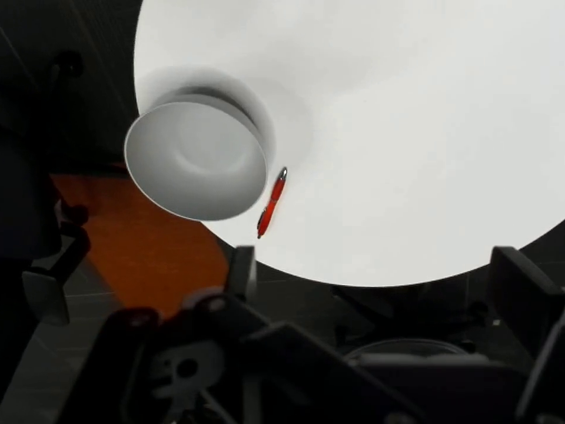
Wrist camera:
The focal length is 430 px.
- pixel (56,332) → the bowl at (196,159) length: 222.8 centimeters
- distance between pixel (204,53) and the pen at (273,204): 22.8 centimeters
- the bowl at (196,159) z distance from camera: 58.4 centimeters
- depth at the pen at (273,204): 62.8 centimeters
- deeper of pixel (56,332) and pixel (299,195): pixel (56,332)
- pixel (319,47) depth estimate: 47.9 centimeters
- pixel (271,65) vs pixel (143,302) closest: pixel (271,65)
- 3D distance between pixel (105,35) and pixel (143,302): 128.5 centimeters
